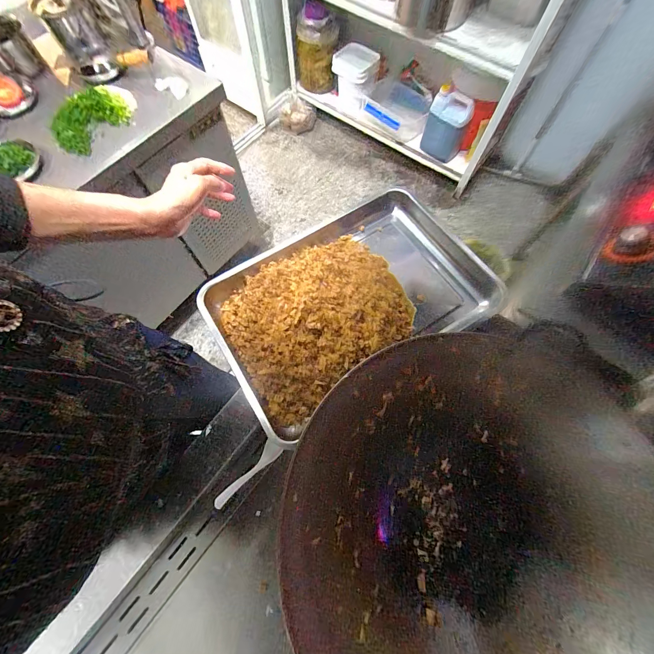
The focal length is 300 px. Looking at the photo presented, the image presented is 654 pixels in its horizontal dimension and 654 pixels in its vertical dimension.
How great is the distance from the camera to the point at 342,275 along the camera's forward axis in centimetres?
58.8

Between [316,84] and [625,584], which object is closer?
[625,584]

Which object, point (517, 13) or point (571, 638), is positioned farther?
point (517, 13)

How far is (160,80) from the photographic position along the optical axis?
80.4 centimetres

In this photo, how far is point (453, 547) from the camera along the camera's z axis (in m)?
0.474

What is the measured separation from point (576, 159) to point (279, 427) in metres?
1.967

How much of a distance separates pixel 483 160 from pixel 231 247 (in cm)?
145.9

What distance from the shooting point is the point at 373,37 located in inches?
55.90

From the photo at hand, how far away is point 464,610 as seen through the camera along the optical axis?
419 millimetres

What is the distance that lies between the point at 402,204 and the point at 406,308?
23.1cm

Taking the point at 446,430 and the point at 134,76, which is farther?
the point at 134,76

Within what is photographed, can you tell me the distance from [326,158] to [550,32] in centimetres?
106.5

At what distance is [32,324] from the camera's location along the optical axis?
35.2cm

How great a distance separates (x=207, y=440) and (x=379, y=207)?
559mm

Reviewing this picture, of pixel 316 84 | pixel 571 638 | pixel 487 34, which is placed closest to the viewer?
pixel 571 638

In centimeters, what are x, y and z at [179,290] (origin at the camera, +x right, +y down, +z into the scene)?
(-58.9, -14.4, 121.4)

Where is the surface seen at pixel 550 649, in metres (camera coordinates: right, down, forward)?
(0.278, 0.402, 0.378)

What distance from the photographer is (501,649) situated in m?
0.386

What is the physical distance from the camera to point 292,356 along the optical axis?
1.623 feet

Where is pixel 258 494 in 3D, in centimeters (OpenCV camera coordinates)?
(-11.8, 28.6, 52.0)

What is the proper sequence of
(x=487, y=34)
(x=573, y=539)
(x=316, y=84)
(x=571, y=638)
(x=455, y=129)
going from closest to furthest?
1. (x=571, y=638)
2. (x=573, y=539)
3. (x=487, y=34)
4. (x=455, y=129)
5. (x=316, y=84)

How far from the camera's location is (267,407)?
0.511 meters

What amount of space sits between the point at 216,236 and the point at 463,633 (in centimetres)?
127.9
